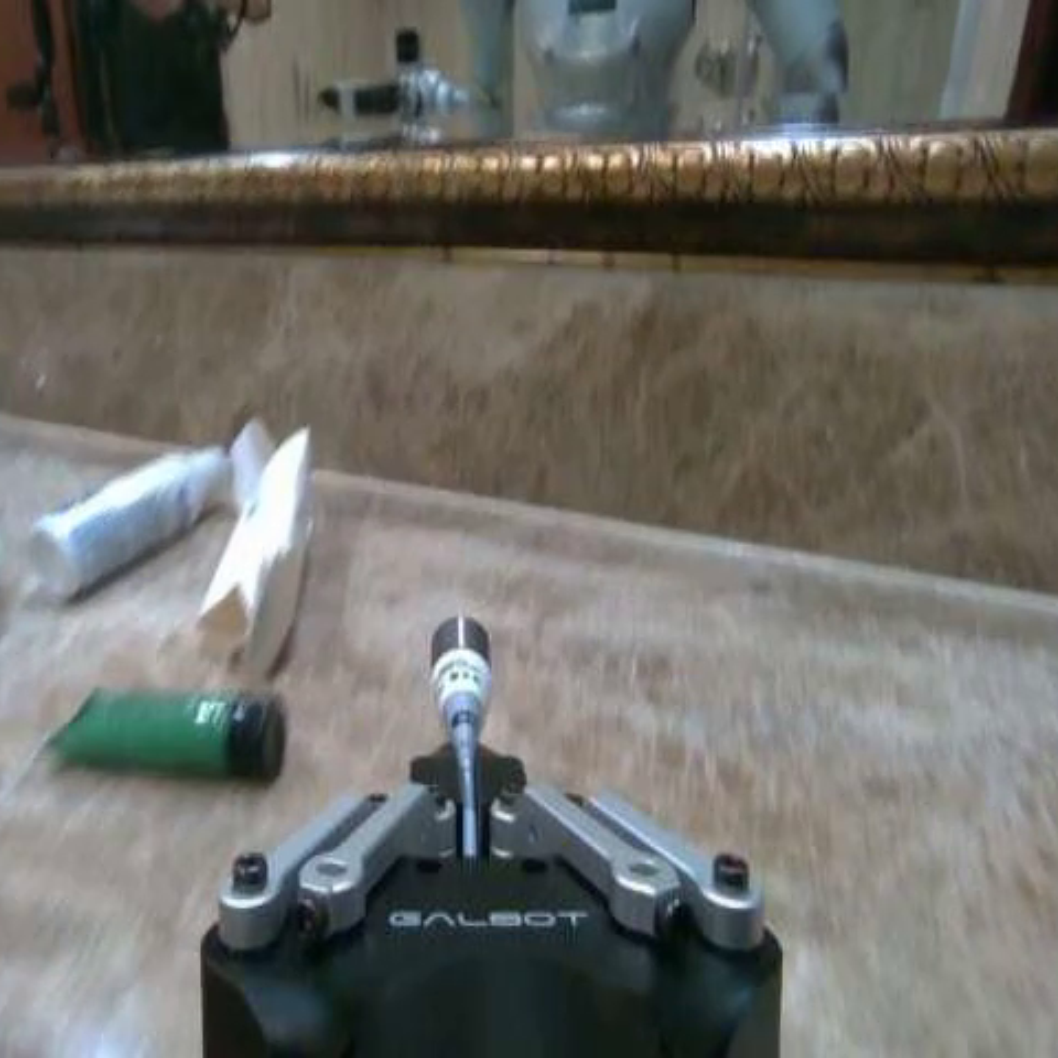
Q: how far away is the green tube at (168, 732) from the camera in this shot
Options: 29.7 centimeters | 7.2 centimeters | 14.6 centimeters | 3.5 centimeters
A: 29.7 centimeters
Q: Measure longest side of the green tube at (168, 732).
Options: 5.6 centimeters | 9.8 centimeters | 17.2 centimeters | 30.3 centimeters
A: 9.8 centimeters
